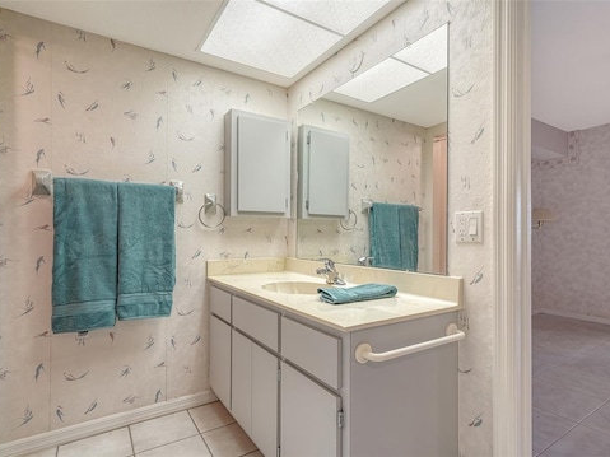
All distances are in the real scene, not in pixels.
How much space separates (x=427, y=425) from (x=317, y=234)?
138 centimetres

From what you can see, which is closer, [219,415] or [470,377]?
[470,377]

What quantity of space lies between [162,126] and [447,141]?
1.73 metres

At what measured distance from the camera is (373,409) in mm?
1127

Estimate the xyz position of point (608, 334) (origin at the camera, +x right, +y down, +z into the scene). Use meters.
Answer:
(3.39, 1.18, 3.47)

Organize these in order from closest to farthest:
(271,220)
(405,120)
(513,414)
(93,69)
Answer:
(513,414) < (405,120) < (93,69) < (271,220)

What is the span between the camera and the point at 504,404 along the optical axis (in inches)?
46.2

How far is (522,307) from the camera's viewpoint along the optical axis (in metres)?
1.21

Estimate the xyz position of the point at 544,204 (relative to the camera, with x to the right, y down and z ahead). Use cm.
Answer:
(338, -34, 447)

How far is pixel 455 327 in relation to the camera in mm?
1319

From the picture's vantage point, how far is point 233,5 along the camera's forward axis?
5.80 feet

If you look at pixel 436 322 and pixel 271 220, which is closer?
pixel 436 322

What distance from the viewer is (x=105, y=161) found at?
2.10 m

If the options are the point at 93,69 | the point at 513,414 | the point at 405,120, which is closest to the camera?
the point at 513,414

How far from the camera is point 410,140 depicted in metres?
1.67

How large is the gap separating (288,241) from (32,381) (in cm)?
165

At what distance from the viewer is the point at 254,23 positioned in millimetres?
1895

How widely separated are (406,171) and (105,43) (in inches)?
74.8

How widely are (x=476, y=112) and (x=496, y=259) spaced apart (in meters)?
0.59

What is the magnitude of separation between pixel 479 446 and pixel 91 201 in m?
2.20

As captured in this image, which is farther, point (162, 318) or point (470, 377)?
point (162, 318)

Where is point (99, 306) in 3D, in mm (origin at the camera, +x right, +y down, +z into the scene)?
(-1095, 420, 1955)

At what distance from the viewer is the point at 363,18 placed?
70.2 inches
